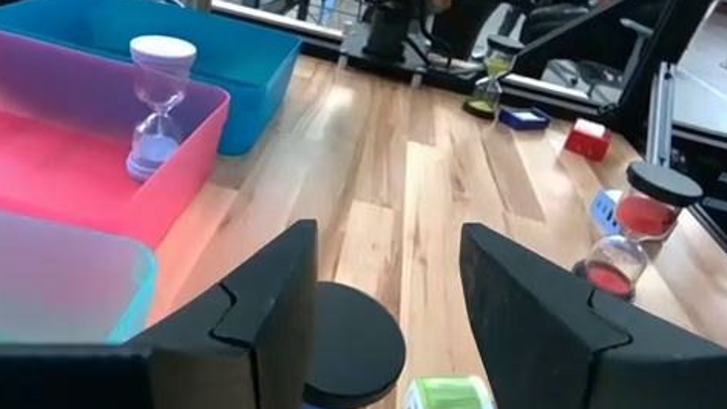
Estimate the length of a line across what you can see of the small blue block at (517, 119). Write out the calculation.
Real span ≈ 7.0 cm
Endpoints: (499, 119), (550, 119)
Span in the image = 550 - 499 = 51 px
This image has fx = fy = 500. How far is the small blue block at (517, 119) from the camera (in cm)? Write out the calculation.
Distance from the camera = focal length · real span / span in the image = 500 · 7.0 / 51 = 68.6 cm
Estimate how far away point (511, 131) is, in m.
0.651
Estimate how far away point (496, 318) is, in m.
0.086
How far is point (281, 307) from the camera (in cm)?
7.1
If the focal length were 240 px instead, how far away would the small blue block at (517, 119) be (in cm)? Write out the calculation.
Distance from the camera = focal length · real span / span in the image = 240 · 7.0 / 51 = 32.9 cm
